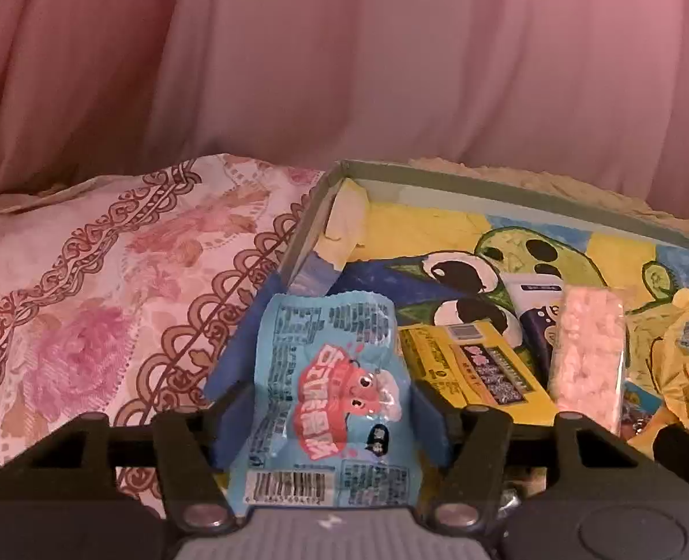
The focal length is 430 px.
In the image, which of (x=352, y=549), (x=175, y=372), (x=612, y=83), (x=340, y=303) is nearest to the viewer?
(x=352, y=549)

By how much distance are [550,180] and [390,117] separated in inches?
7.96

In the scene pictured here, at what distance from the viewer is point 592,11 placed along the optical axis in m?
0.327

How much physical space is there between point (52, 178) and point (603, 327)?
55.9 cm

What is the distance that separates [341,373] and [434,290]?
0.134m

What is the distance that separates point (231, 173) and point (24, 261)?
201 mm

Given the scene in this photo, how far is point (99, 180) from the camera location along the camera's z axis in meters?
0.385

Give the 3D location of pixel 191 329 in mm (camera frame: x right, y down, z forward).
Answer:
(-76, 25, 204)

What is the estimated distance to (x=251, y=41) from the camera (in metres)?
0.371

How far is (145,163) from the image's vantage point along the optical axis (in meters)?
0.482

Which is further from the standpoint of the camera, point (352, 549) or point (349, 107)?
point (349, 107)

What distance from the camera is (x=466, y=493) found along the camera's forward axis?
65 mm

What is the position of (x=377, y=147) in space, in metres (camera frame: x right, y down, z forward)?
(0.039, -0.158, 0.495)

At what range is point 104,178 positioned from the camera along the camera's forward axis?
390mm

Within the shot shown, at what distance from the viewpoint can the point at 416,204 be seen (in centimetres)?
32.0

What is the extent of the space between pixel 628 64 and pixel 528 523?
489mm

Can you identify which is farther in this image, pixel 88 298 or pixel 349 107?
pixel 349 107

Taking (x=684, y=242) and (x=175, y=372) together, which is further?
(x=684, y=242)

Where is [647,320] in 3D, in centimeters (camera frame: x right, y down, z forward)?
(21.3, 2.7, 24.5)

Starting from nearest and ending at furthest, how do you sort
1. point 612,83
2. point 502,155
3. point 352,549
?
1. point 352,549
2. point 612,83
3. point 502,155

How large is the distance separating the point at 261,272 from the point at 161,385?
0.300 ft

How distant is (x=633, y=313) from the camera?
0.250m

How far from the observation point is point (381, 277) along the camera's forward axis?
26.6 cm
